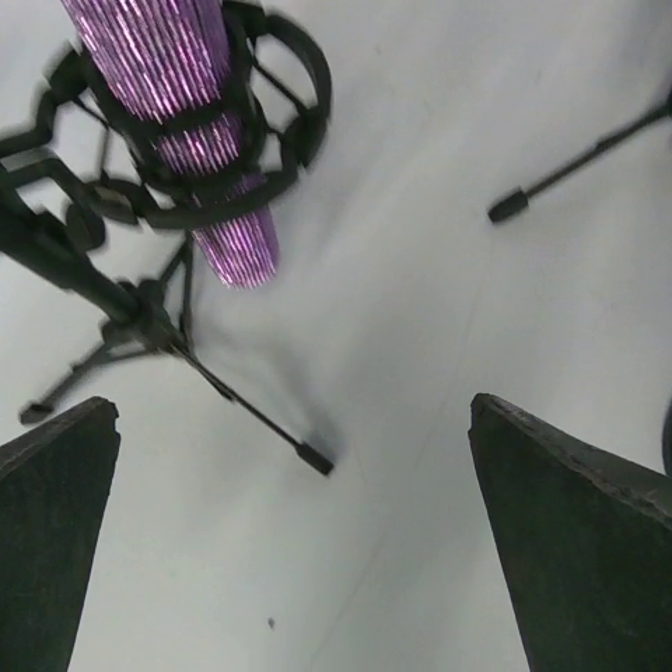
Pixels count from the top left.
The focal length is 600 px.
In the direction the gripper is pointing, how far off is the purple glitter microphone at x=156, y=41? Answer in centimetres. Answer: Measured along the approach axis, the fingertips are short of the purple glitter microphone at x=156, y=41 by 8.3 cm.
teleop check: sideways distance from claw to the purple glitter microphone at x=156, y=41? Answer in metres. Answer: Seen from the wrist camera, the purple glitter microphone at x=156, y=41 is offset from the fingertips by 0.037 m to the left.
